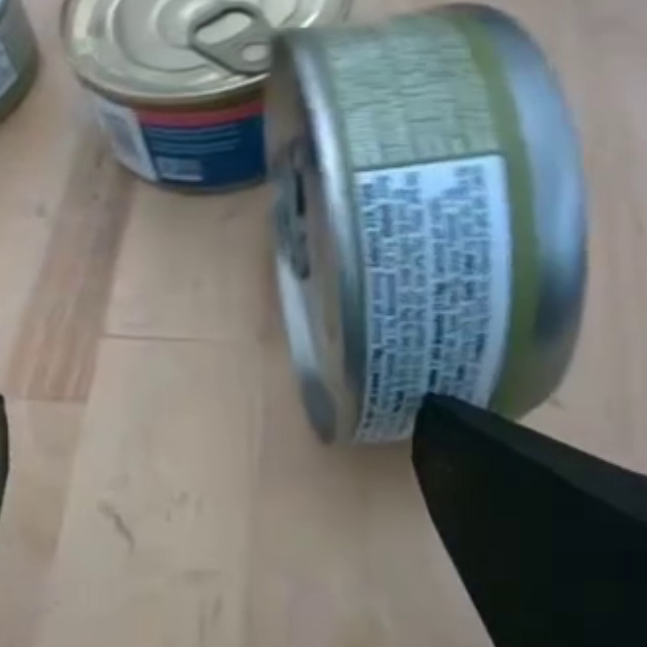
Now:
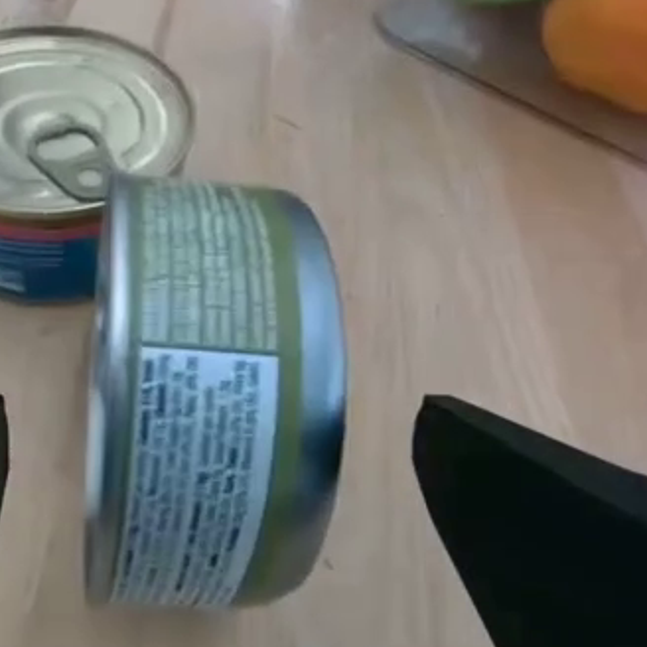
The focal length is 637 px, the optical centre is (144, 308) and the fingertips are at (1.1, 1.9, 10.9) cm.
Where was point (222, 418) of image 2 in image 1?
[451, 226]
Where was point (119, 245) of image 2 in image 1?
[312, 85]
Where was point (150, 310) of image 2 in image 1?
[358, 138]
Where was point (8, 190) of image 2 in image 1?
[176, 80]
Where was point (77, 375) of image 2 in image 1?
[265, 252]
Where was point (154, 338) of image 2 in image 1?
[368, 162]
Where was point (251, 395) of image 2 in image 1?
[478, 198]
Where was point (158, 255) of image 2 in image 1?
[354, 85]
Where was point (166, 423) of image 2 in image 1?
[395, 240]
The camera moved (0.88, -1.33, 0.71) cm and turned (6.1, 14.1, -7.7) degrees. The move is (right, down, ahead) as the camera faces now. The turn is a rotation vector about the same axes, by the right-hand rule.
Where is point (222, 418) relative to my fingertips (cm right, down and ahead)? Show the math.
In image 1: (451, 226)
Lens distortion: small
With the camera's turn undone = (451, 226) rotated by (-6.1, -14.1, 7.7) degrees = (277, 326)
Parallax in y = 326 - 418 = -92 px
Pixels from centre = 326 - 308 = 18 px
Depth = (focal length * move down - pixels from centre * move ahead) / parallax = (637 * (-1.33) - 18 * 0.71) / (-92) = (-847.21 - 12.78) / (-92) = -859.99 / (-92) = 9.3 cm
Right of the camera = (x - centre x) * depth / focal length = (222 - 144) * 9.3 / 637 = 1.1 cm
Down from the camera = (y - centre y) * depth / focal length = (418 - 308) * 9.3 / 637 = 1.6 cm
From the fingertips = (right, down, depth) - fingertips = (1.1, 1.6, 9.3) - (1.1, 1.9, 10.9) = (0.0, -0.3, -1.6) cm
Is that point where the fingertips would close? yes
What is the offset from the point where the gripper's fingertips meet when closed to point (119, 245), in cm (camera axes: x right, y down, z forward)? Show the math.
In image 1: (312, 85)
Lens distortion: small
With the camera's turn undone = (312, 85) rotated by (-6.1, -14.1, 7.7) degrees = (171, 178)
Parallax in y = 178 - 245 = -67 px
Pixels from centre = 178 - 308 = -130 px
Depth = (focal length * move down - pixels from centre * move ahead) / parallax = (637 * (-1.33) - (-130) * 0.71) / (-67) = (-847.21 - (-92.3)) / (-67) = -754.91 / (-67) = 11.3 cm
Right of the camera = (x - centre x) * depth / focal length = (119 - 144) * 11.3 / 637 = -0.4 cm
Down from the camera = (y - centre y) * depth / focal length = (245 - 308) * 11.3 / 637 = -1.1 cm
From the fingertips = (right, down, depth) - fingertips = (-0.4, -1.1, 11.3) - (1.1, 1.9, 10.9) = (-1.5, -3.0, 0.4) cm
Is that point where the fingertips would close? no
